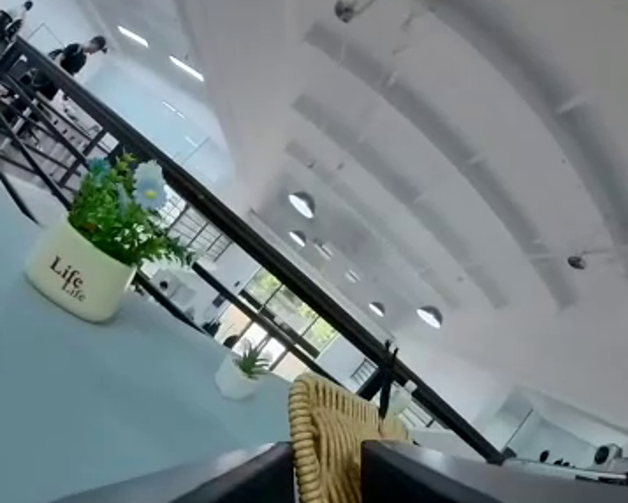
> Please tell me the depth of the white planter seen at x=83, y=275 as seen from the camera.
23.3 cm
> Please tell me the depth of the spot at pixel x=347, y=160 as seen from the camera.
495.5 cm
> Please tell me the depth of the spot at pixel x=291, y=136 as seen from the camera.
538.8 cm
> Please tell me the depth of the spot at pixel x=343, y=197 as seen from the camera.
585.7 cm
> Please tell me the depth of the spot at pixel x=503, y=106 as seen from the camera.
237.7 cm
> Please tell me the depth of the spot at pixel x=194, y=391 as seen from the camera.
28.8 cm
